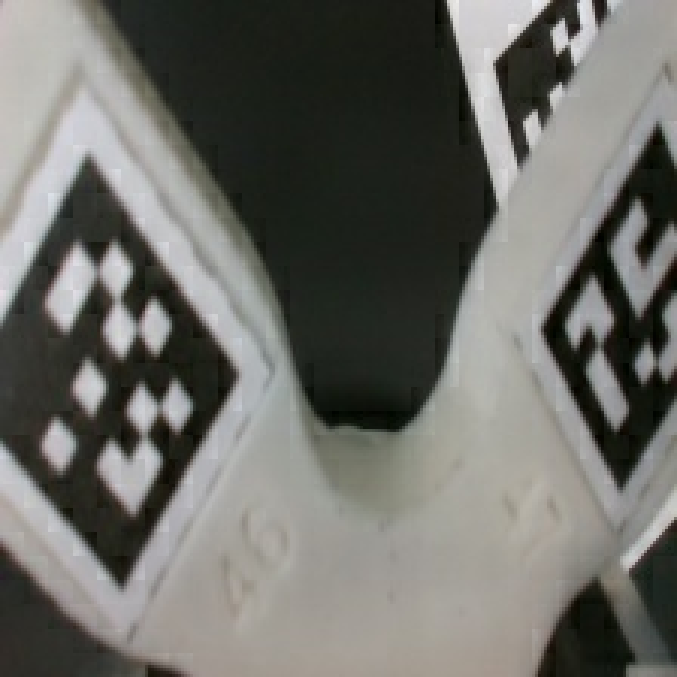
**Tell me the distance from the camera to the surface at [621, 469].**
~6.5 cm

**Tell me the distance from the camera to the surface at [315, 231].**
~18.4 cm

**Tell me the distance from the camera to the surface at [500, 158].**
~19.2 cm

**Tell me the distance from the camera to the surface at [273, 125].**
~17.6 cm

